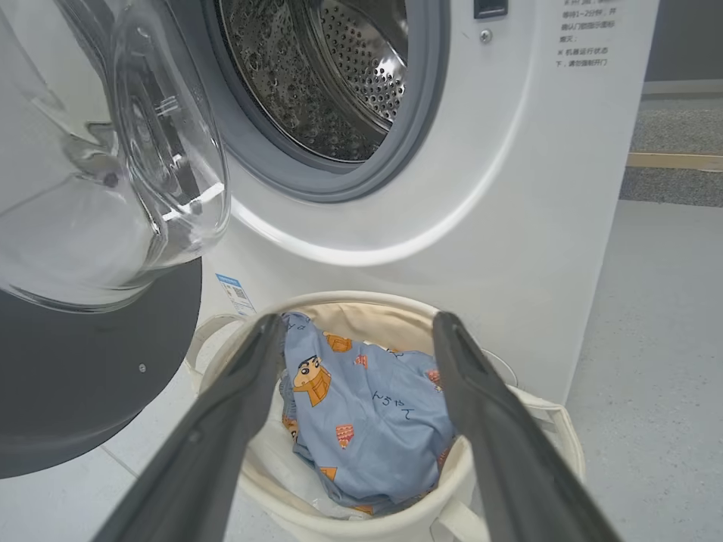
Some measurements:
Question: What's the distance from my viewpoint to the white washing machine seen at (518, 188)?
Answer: ~32.5 cm

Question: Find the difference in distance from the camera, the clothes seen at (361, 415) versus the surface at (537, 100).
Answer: ~7.8 cm

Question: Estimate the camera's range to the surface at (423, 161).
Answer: ~38.3 cm

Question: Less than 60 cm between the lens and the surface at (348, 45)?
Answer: no

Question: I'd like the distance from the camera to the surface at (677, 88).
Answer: ~105.7 cm

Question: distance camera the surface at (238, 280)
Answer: ~70.9 cm

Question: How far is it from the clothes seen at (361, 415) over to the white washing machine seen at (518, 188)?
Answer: ~25.5 cm

